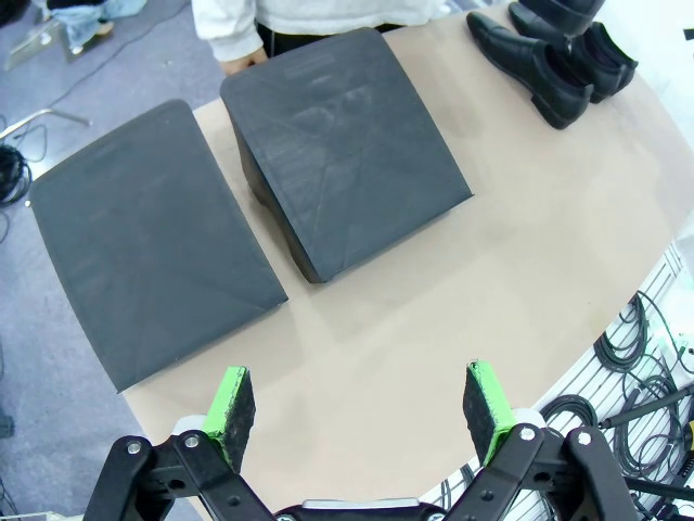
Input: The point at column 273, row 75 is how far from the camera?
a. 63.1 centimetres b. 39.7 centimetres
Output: b
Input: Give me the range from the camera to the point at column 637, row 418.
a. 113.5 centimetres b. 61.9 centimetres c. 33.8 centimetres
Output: b
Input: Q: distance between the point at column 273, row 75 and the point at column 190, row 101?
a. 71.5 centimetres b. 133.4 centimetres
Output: b
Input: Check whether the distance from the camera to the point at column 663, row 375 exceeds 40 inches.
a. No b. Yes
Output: a
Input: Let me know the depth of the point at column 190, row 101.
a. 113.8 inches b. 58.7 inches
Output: b
